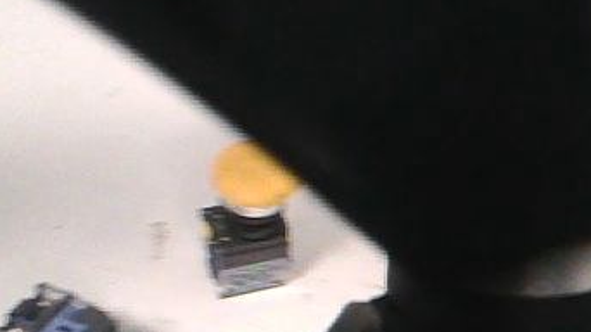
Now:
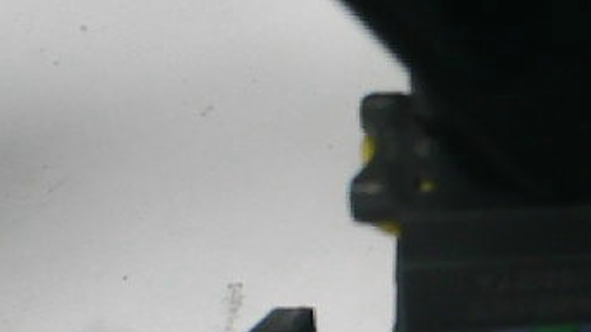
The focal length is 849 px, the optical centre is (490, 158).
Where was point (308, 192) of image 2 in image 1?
[215, 147]
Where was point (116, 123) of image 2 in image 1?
[32, 106]
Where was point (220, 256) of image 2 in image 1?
[142, 203]
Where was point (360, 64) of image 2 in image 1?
hidden
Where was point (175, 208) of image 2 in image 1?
[96, 169]
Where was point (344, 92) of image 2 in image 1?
hidden
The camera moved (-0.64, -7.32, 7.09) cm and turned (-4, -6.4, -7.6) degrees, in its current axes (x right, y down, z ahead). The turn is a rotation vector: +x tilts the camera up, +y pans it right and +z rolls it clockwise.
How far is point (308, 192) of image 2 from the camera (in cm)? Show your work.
In image 1: (215, 147)
Lens distortion: small
Corrected for the turn = (215, 147) rotated by (4, 6.4, 7.6) degrees = (323, 60)
Disparity in y = 60 - 192 = -132 px
Pixels from centre = 60 - 158 = -98 px
Depth = (focal length * move down - pixels from centre * move ahead) / disparity = (849 * (-7.32) - (-98) * 7.09) / (-132) = (-6214.68 - (-694.82)) / (-132) = -5519.86 / (-132) = 41.8 cm
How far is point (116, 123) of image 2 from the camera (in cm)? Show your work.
In image 1: (32, 106)
Lens distortion: small
Corrected for the turn = (32, 106) rotated by (4, 6.4, 7.6) degrees = (158, -1)
Disparity in y = -1 - 123 = -124 px
Pixels from centre = -1 - 158 = -159 px
Depth = (focal length * move down - pixels from centre * move ahead) / disparity = (849 * (-7.32) - (-159) * 7.09) / (-124) = (-6214.68 - (-1127.31)) / (-124) = -5087.37 / (-124) = 41.0 cm
